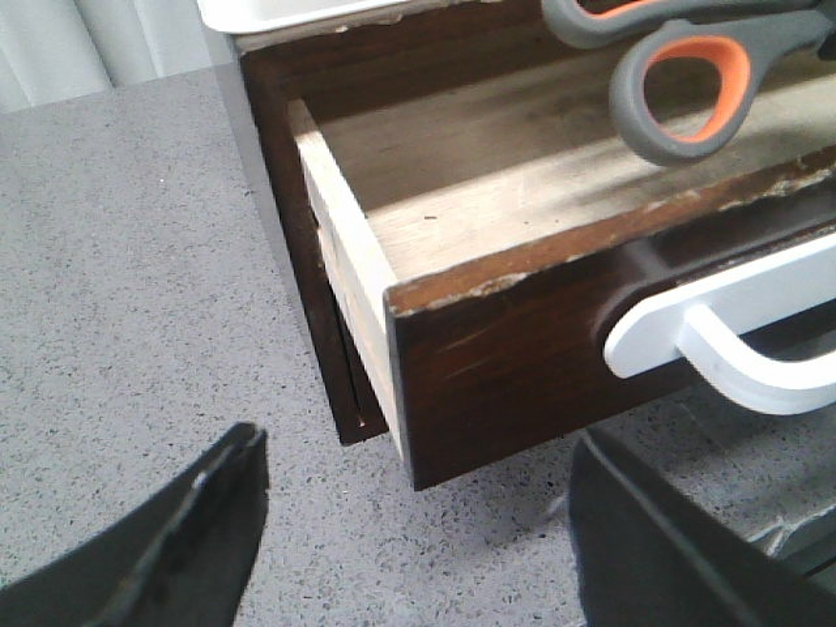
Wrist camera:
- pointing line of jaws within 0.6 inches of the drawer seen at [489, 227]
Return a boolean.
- false
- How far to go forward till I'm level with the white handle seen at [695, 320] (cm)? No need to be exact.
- 5 centimetres
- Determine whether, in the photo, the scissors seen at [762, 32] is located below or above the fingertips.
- above
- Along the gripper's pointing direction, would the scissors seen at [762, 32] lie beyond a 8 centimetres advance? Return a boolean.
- true
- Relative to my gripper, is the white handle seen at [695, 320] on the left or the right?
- right
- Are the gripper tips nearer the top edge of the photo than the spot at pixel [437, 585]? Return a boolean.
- true
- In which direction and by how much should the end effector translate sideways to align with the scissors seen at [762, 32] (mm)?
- right 114 millimetres
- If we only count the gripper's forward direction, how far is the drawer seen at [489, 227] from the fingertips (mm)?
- 164 millimetres
